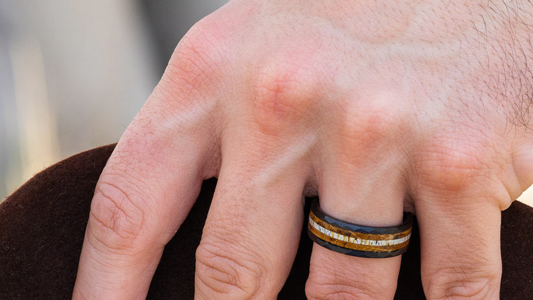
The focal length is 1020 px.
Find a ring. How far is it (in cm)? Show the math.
Pixel: (358, 235)
Endpoints: (307, 227), (408, 242)
Span in pixels = sqrt((408 - 307)**2 + (242 - 227)**2) = 102 px
Physical span ~ 2.3 cm
Depth = focal length * physical span / span in pixels = 1020 * 2.3 / 102 = 23.0 cm
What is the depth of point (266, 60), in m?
0.231
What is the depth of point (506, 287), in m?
0.241
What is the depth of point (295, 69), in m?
0.229
